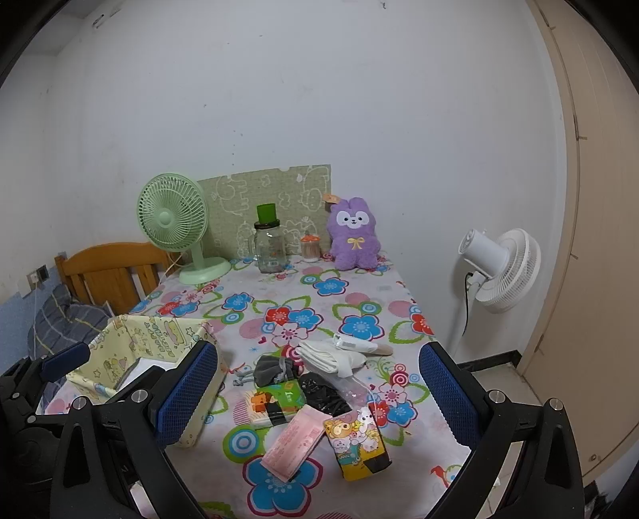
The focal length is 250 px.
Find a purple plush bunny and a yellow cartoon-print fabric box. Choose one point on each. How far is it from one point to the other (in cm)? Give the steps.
Purple plush bunny: at (353, 235), depth ≈ 65.0 cm
Yellow cartoon-print fabric box: at (155, 339), depth ≈ 32.0 cm
Gap in the image plane ≈ 40.9 cm
Depth gap = 65.0 - 32.0 = 33.0 cm
Straight-line distance = √(gap in the image plane² + depth gap²) = √(40.9² + 33.0²) = 52.6 cm
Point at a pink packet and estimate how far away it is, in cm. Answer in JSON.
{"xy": [293, 443], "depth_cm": 21.8}
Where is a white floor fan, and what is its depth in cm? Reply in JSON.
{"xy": [499, 269], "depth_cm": 59.8}
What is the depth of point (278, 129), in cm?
64.8
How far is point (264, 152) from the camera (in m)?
0.677
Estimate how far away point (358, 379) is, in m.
0.321
